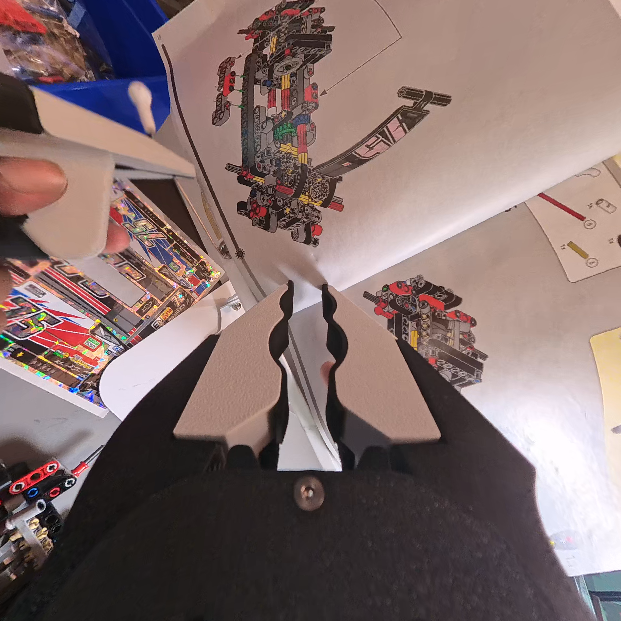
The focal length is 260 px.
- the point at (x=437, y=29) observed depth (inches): 4.7
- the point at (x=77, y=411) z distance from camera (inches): 8.5
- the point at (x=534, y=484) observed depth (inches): 5.6
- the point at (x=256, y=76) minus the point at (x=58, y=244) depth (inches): 1.8
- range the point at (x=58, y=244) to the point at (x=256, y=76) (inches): 5.5
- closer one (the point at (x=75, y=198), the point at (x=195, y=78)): point at (x=75, y=198)
